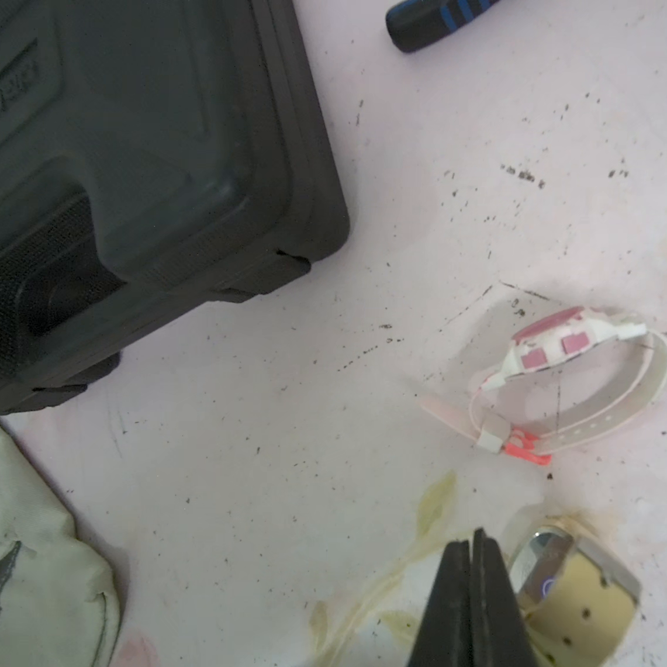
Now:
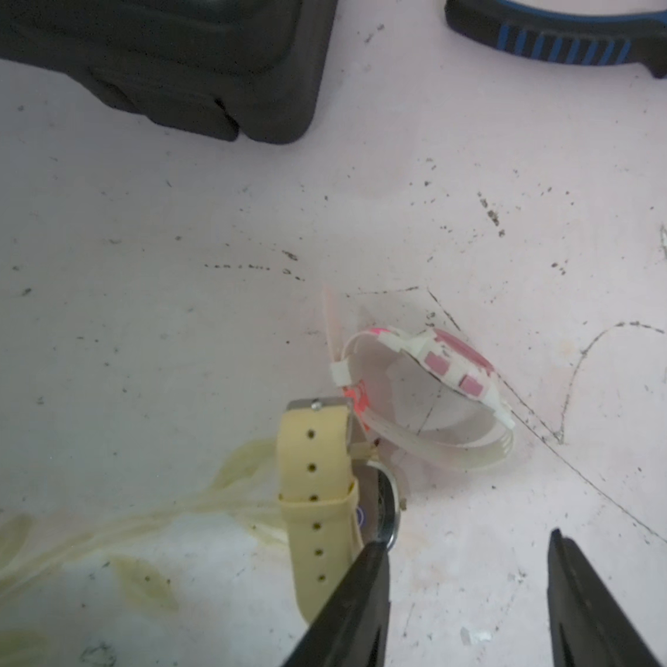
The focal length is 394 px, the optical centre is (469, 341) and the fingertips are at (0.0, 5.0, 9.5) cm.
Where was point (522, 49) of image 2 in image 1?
[471, 12]
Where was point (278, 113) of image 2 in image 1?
[316, 230]
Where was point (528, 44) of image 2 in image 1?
[473, 3]
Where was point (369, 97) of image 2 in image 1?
[379, 163]
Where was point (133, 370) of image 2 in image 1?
[332, 471]
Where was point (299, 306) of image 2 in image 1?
[409, 361]
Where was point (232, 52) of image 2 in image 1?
[258, 214]
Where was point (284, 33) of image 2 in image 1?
[282, 172]
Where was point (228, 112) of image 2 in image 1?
[291, 254]
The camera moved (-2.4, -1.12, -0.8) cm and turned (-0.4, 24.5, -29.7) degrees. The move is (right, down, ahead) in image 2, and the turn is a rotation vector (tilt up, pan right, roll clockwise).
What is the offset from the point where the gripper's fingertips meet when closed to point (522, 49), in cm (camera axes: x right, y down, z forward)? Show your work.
In image 1: (471, 12)
Lens distortion: small, but non-square pixels can throw off triangulation
Depth ≈ 16.6 cm
Right of the camera ≈ 2.2 cm
Down from the camera ≈ -11.5 cm
From the fingertips = (right, down, depth) - fingertips = (2.2, -11.5, 16.6) - (0.0, 5.0, 9.5) = (2.2, -16.5, 7.1) cm
Between the fingers? no
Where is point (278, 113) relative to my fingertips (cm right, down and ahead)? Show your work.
In image 1: (316, 230)
Lens distortion: small
With the camera's turn undone = (316, 230) rotated by (0.4, -24.5, 29.7) degrees = (187, 68)
Parallax in x = 187 - 278 = -91 px
Pixels from centre = 187 - 469 = -282 px
Depth = (focal length * move right - pixels from centre * move ahead) / parallax = (394 * (-2.4) - (-282) * (-0.8)) / (-91) = (-945.6 - 225.6) / (-91) = -1171.2 / (-91) = 12.9 cm
Right of the camera ≈ -6.3 cm
Down from the camera ≈ -7.0 cm
From the fingertips = (right, down, depth) - fingertips = (-6.3, -7.0, 12.9) - (0.0, 5.0, 9.5) = (-6.3, -12.0, 3.4) cm
Between the fingers? no
